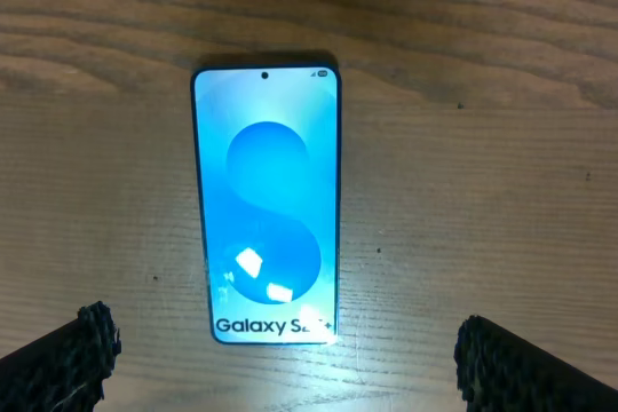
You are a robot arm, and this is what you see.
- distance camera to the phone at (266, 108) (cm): 19
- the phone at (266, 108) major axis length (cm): 15
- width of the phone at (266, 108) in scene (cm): 7
